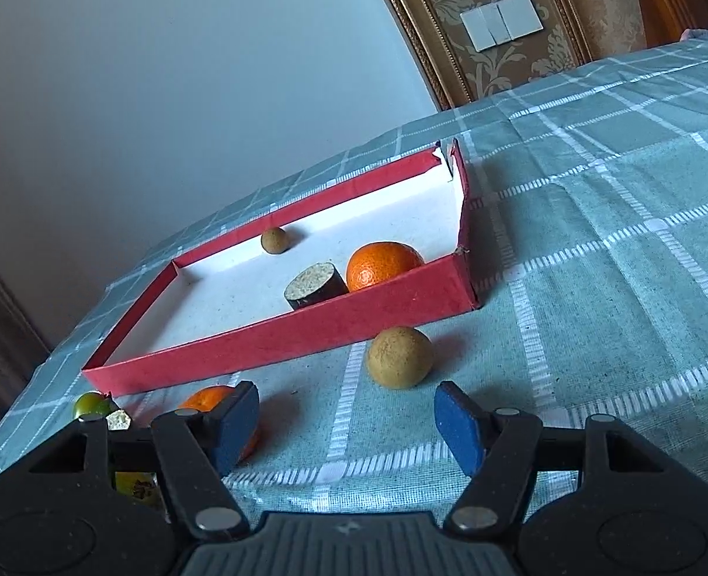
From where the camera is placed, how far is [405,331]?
0.19 metres

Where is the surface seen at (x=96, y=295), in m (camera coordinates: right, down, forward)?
(-0.682, 0.019, 1.018)

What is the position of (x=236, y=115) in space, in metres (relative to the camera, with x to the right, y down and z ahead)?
(-0.251, -0.371, 0.867)

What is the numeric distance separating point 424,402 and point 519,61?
0.86 meters

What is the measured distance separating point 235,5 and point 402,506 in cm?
94.6

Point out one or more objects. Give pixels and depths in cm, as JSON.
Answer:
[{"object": "longan", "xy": [400, 357], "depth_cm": 18.2}, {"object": "tray", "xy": [294, 329], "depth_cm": 23.7}]

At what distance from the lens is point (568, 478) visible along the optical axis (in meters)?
0.11

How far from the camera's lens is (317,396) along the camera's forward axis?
21.8 cm

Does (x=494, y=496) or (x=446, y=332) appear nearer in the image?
(x=494, y=496)

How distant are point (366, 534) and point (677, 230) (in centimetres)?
22.4

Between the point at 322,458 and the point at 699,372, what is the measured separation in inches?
6.21

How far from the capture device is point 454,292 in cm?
21.2

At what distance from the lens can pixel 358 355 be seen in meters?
0.23

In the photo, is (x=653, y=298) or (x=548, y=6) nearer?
(x=653, y=298)

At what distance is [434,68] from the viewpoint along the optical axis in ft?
2.55

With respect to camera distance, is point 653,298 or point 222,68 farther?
point 222,68

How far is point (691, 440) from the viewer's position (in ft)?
0.34

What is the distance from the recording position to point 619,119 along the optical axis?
330 millimetres
